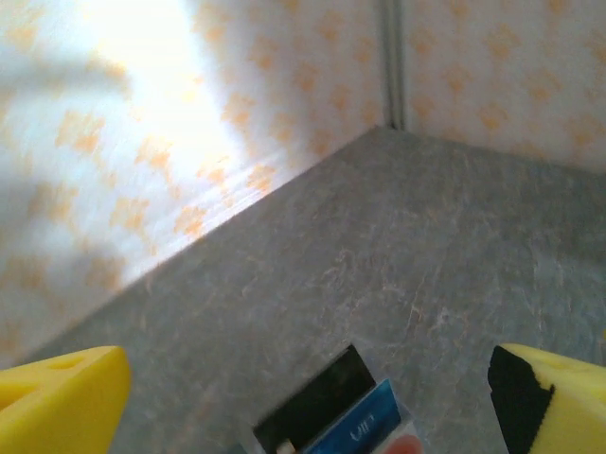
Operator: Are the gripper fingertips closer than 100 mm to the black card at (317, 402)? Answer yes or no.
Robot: No.
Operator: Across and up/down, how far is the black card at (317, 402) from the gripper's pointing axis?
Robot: 10 mm to the right, 148 mm down.
